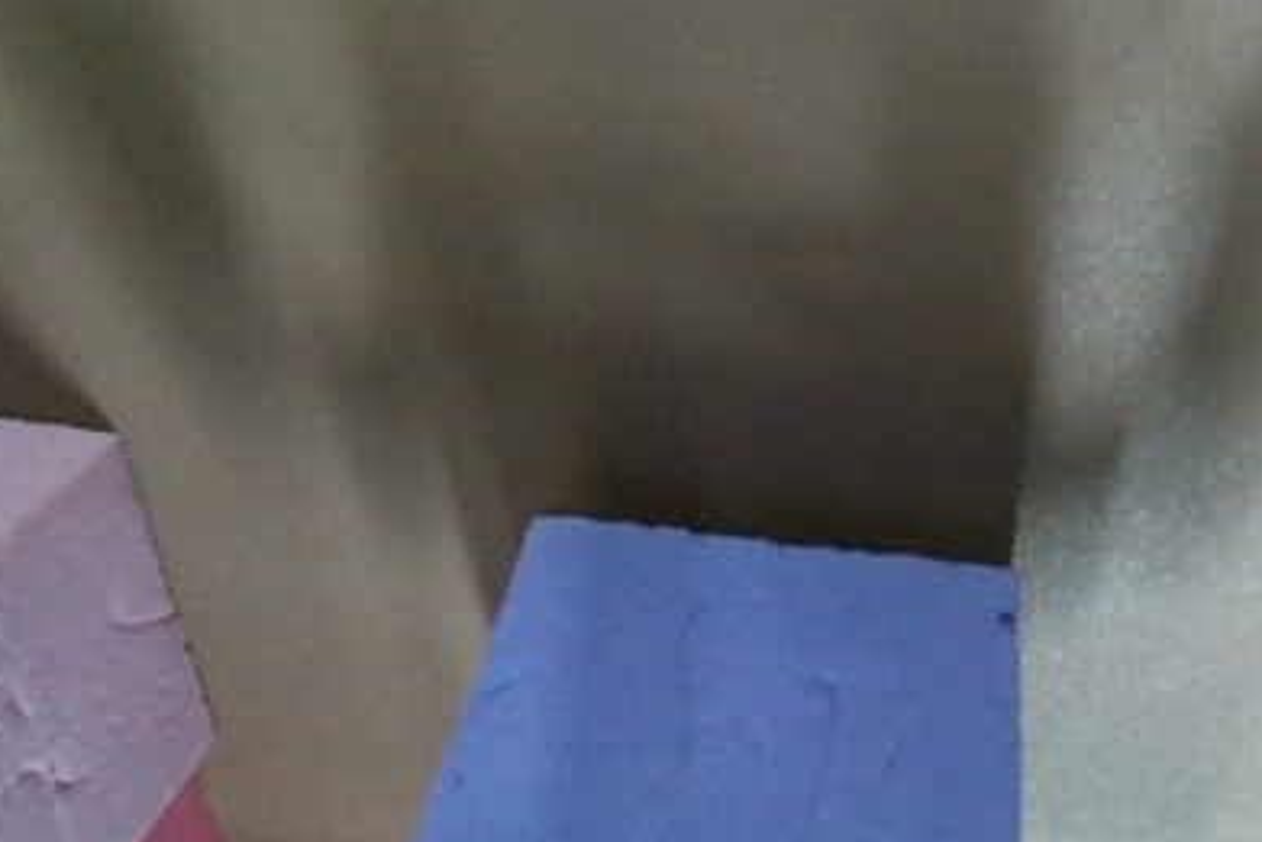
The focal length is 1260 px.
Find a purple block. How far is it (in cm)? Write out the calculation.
Location: (721, 821)
Endpoints: (444, 774), (1017, 841)
Span in pixels = √((1017 − 444)² + (841 − 774)²) = 577 px
Real span ≈ 5.7 cm
Depth = focal length × real span ÷ span in pixels = 1260 × 5.7 ÷ 577 = 12.4 cm
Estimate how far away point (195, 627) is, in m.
0.18
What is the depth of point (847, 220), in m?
0.13
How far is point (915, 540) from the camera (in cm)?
15.4
